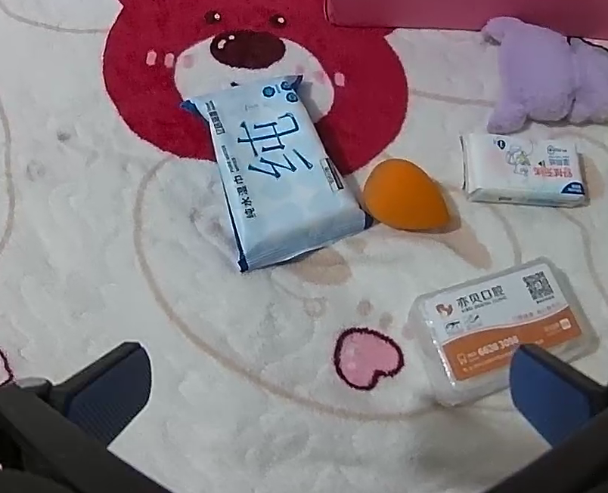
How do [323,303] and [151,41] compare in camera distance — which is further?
[151,41]

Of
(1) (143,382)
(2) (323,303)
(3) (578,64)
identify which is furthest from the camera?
(3) (578,64)

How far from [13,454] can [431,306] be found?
0.235 metres

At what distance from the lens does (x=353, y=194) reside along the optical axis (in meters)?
0.355

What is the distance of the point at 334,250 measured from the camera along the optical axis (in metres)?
0.337

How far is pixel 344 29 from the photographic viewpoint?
1.327 feet

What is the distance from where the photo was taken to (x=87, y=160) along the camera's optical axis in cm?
35.9

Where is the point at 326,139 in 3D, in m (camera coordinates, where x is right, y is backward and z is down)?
(0.015, -0.371, -0.071)

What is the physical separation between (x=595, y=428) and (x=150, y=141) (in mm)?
339

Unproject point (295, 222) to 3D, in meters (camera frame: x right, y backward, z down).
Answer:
(-0.005, -0.325, -0.014)

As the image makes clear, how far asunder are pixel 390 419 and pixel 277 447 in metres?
0.062

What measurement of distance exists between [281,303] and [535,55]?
0.800 feet

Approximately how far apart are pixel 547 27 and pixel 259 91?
238mm

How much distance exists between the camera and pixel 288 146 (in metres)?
0.342

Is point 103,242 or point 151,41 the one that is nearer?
point 103,242

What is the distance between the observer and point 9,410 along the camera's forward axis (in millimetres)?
84

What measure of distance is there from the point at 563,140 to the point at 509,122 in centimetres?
4.6

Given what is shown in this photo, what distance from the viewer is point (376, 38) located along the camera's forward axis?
1.324 ft

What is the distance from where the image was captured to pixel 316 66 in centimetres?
39.0

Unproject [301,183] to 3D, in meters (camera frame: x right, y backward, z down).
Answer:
(-0.002, -0.334, -0.037)

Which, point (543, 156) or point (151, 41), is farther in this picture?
point (151, 41)

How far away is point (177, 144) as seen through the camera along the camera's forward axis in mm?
364

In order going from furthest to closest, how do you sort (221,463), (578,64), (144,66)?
(144,66) → (578,64) → (221,463)
